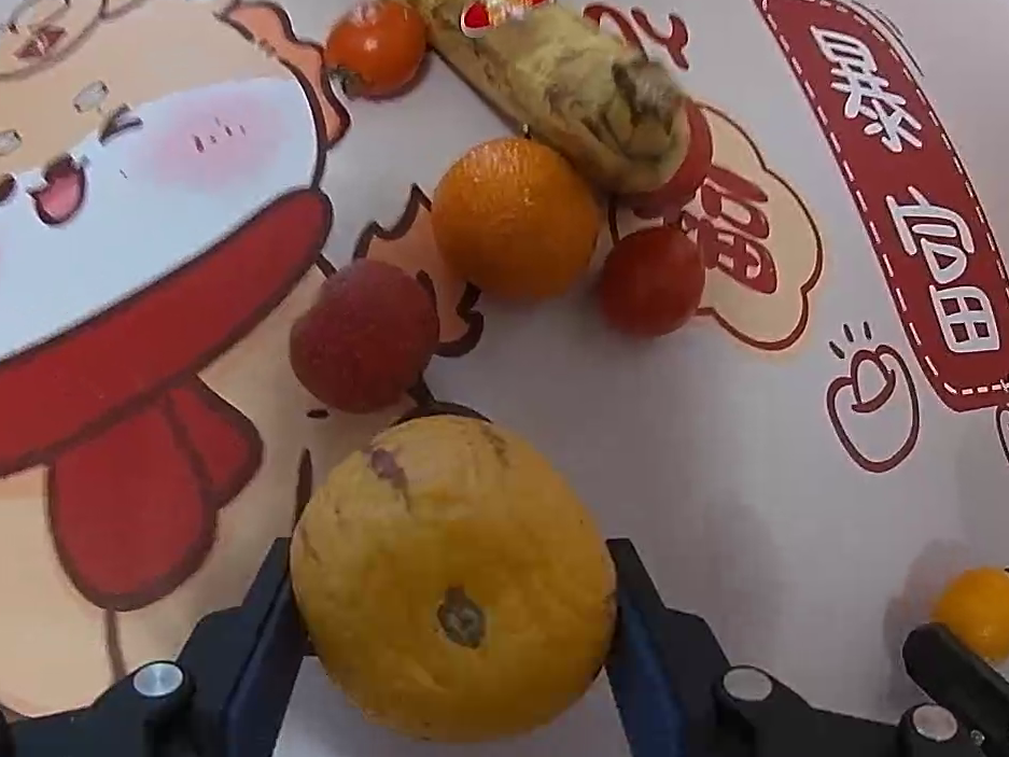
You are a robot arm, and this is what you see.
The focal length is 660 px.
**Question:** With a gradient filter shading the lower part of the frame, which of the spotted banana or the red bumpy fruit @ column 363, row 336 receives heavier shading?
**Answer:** The red bumpy fruit

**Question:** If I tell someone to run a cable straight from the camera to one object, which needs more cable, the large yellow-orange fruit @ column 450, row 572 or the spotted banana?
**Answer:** The spotted banana

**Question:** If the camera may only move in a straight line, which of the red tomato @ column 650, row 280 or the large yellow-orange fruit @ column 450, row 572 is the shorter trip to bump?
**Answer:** The large yellow-orange fruit

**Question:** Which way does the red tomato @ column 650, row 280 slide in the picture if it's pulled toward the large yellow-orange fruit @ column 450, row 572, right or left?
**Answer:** Left

